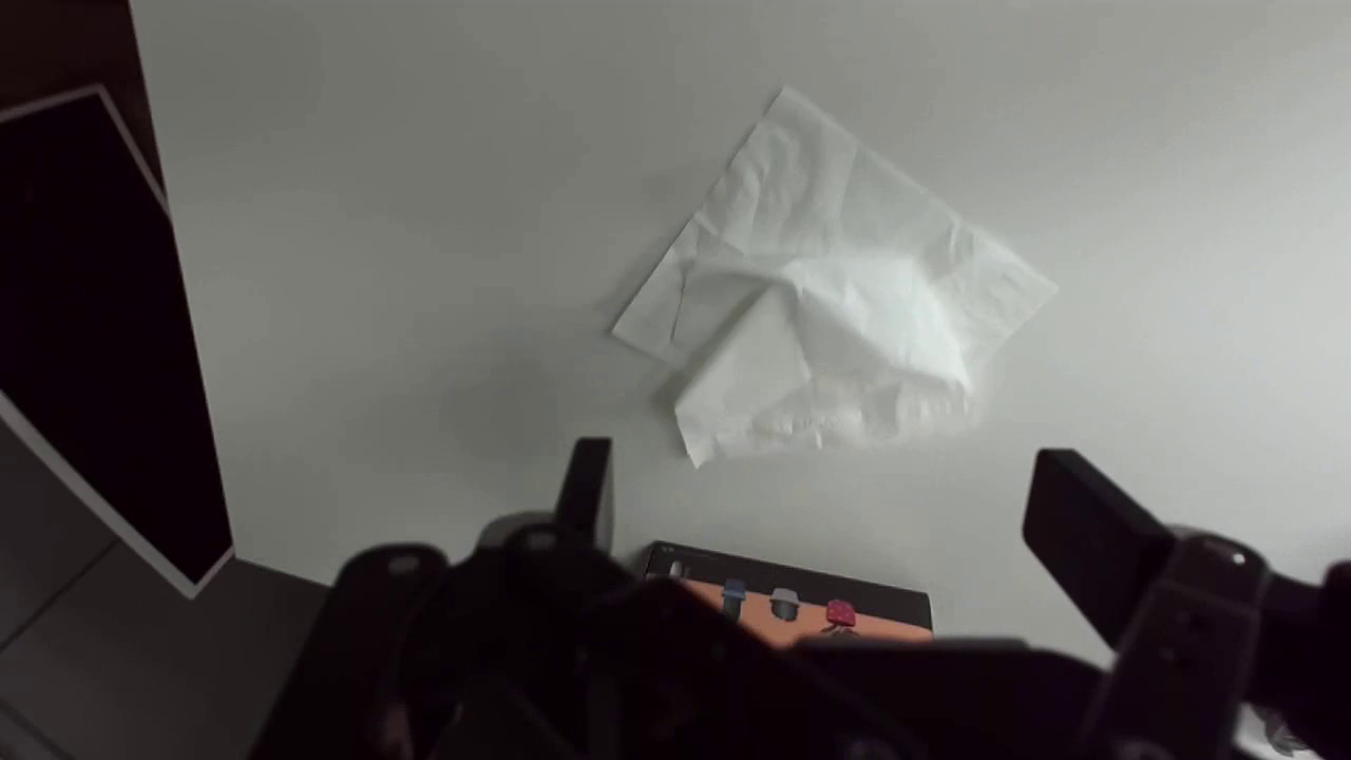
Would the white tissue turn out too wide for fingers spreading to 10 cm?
Yes.
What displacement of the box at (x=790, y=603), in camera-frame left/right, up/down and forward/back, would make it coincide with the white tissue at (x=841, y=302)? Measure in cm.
1.1 cm to the right, then 22.9 cm up, then 14.6 cm back.
